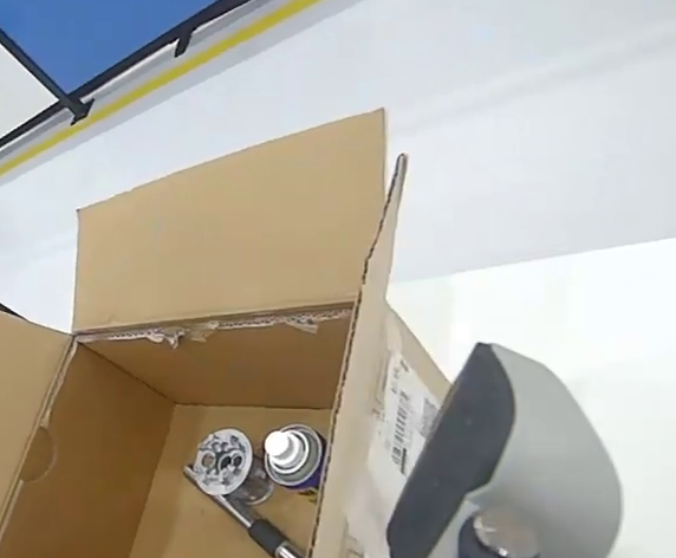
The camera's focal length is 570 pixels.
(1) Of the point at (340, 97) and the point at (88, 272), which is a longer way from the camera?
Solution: Probably the point at (340, 97).
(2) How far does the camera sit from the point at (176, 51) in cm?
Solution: Close to 262 cm.
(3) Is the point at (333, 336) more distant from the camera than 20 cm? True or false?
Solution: True.
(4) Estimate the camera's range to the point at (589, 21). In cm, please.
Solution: About 155 cm.
